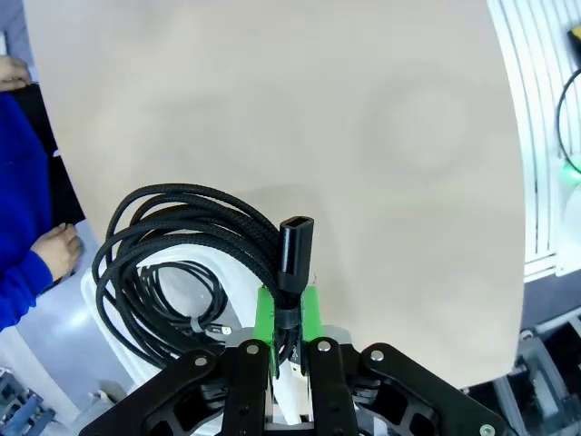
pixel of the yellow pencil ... yellow pencil not visible
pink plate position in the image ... pink plate not found
